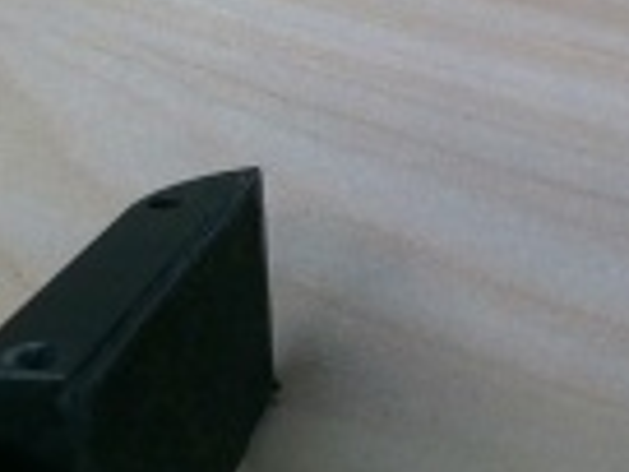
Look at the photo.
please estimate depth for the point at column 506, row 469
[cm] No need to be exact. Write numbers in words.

ten centimetres

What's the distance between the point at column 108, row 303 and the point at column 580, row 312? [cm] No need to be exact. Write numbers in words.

five centimetres

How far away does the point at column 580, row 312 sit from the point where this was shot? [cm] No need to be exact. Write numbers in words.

ten centimetres

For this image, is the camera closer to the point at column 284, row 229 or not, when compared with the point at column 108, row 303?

nope

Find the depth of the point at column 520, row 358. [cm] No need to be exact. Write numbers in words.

ten centimetres

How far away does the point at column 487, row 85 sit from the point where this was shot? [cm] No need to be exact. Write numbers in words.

twelve centimetres

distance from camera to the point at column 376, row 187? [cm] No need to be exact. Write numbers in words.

twelve centimetres

